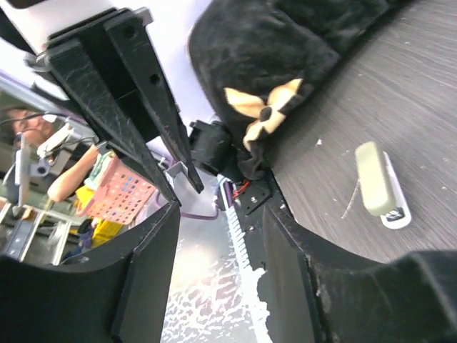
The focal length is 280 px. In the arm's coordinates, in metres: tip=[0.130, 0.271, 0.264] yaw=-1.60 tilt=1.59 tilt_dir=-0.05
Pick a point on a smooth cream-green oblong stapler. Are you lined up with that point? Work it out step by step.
Smooth cream-green oblong stapler: pixel (384, 201)
Going straight down, the gripper lands at: (407, 306)
Error right in the picture ≈ 0.033 m, ignoring height (the point only appears left of the landing spot because of the viewpoint)
Error up in the picture ≈ 0.082 m
Picture right, in the arm's axes = (cos(yaw), sin(yaw)) = (cos(-1.60), sin(-1.60)) = (-0.029, -1.000)
Picture up, in the arm's axes = (-sin(yaw), cos(yaw)) = (1.000, -0.029)
Move = error right × picture right + error up × picture up = 0.033 × (-0.029, -1.000) + 0.082 × (1.000, -0.029) = (0.081, -0.035) m
Target = tip + move = (0.130, 0.271) + (0.081, -0.035) = (0.211, 0.236) m
Length of the move = √(0.081² + (-0.035)²) = 0.088 m
Lined up (within 0.02 m)? 0.088 ≥ 0.02, so no
